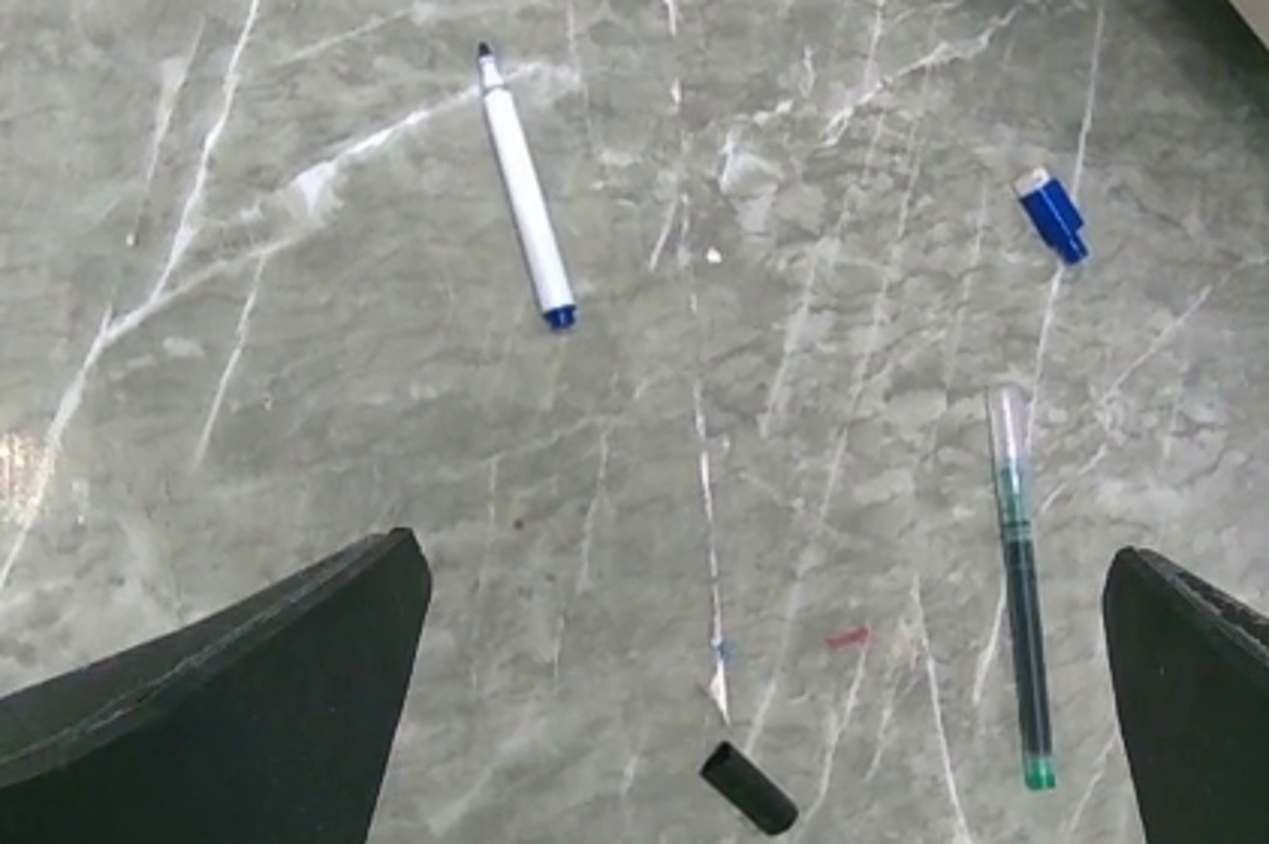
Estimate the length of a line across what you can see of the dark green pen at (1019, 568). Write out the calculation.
Real size: about 14.3 cm
Opposite edges: (1005, 387), (1037, 792)
Size in pixels = sqrt((1037 - 1005)^2 + (792 - 387)^2) = 406 px
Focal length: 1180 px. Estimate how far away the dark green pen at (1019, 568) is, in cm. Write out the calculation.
Depth = focal length * real size / size in pixels = 1180 * 14.3 / 406 = 41.6 cm
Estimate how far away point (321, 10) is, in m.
0.327
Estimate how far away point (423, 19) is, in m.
0.343
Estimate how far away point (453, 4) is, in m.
0.349
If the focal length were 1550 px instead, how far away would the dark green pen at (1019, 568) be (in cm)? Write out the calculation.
Depth = focal length * real size / size in pixels = 1550 * 14.3 / 406 = 54.6 cm
